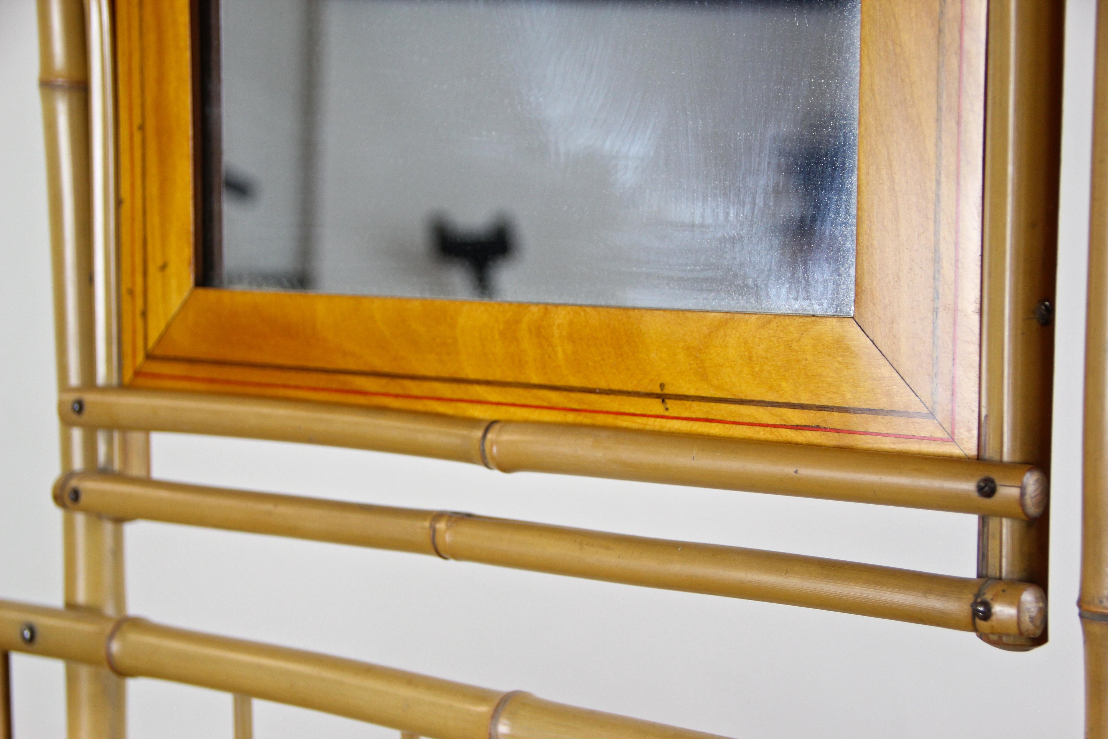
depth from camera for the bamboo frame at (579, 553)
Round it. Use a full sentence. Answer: The distance from the camera to the bamboo frame at (579, 553) is 26 in.
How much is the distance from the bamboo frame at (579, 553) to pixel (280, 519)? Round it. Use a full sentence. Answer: The direct distance between the bamboo frame at (579, 553) and pixel (280, 519) works out to 7 in.
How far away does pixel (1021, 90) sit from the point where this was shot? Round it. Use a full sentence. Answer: Pixel (1021, 90) sits 23 in from the camera.
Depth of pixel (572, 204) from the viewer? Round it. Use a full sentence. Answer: In camera coordinates, pixel (572, 204) has a depth of 26 in.
